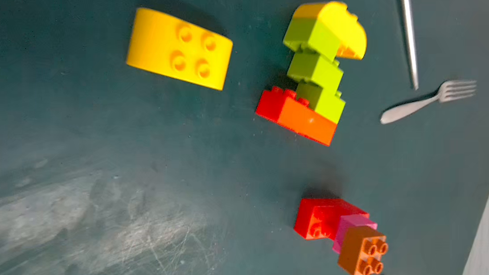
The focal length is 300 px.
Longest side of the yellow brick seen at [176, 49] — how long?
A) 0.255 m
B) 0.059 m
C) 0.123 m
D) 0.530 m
B
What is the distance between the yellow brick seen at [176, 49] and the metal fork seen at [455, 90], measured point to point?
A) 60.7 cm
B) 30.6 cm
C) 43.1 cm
C
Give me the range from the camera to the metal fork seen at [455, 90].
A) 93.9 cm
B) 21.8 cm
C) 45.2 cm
C
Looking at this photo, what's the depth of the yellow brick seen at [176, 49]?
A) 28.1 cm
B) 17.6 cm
B
